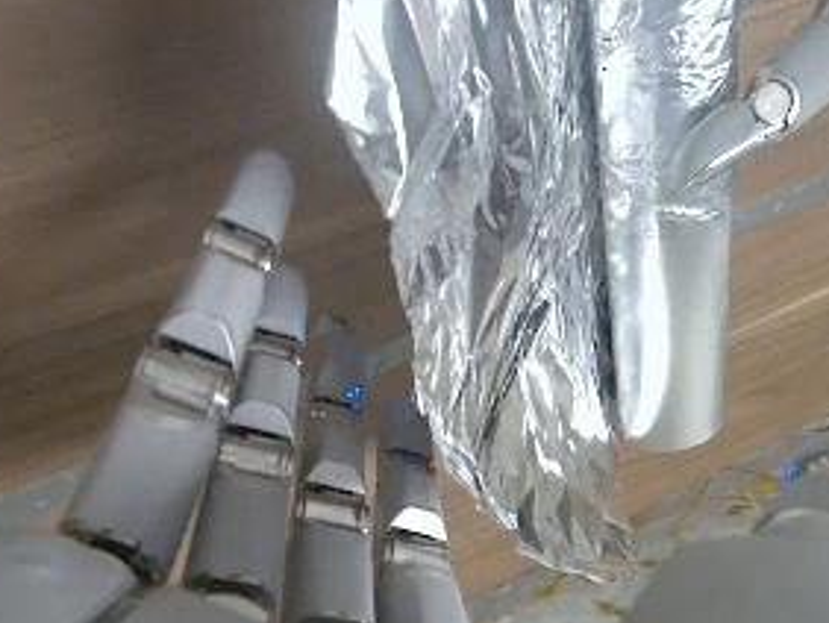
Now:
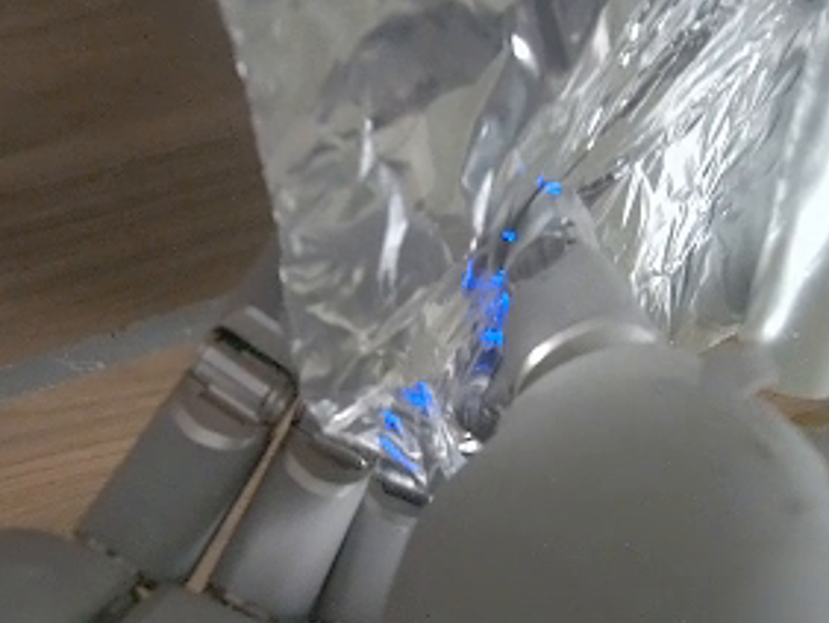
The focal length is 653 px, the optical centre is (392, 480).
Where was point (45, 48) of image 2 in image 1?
out of view
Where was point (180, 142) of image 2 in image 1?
[27, 333]
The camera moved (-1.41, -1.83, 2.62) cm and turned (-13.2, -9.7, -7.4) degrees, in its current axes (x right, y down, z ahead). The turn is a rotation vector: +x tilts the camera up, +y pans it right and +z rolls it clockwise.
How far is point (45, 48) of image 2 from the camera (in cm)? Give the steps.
Match in image 1: out of view, so can't triangulate
Estimated depth ~ 21.0 cm
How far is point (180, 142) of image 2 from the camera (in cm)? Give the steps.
Match in image 1: (27, 333)
Lens distortion: small, but non-square pixels can throw off triangulation
Estimated depth ~ 24.3 cm
